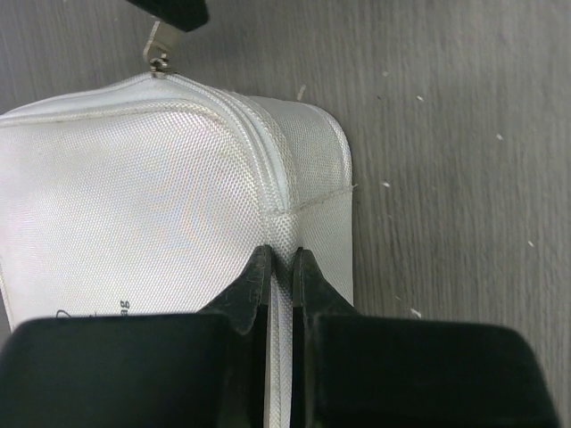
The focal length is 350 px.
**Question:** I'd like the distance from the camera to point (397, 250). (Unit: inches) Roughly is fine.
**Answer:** I'd say 8 inches.

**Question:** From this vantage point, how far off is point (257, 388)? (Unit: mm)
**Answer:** Roughly 64 millimetres from the viewpoint.

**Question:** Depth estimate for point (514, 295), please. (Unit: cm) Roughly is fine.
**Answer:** Around 18 centimetres.

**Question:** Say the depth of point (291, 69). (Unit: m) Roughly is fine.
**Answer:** Roughly 0.21 metres.

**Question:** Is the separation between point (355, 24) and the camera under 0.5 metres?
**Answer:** Yes.

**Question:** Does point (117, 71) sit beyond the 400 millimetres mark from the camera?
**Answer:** No.

